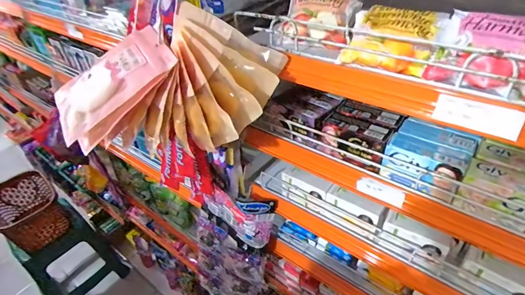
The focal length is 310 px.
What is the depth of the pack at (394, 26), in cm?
37.1
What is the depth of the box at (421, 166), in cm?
40.3
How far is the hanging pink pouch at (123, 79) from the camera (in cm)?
41.0
